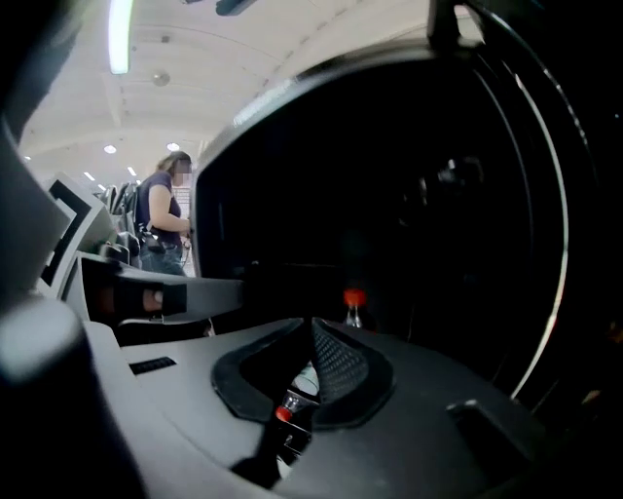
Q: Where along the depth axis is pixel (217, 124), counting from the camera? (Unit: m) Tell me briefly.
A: The depth of pixel (217, 124) is 1.70 metres.
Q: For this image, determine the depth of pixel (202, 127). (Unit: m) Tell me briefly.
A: The range from the camera to pixel (202, 127) is 1.58 metres.
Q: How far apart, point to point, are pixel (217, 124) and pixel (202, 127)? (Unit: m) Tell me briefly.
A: Taking depth into account, pixel (217, 124) and pixel (202, 127) are 0.24 metres apart.
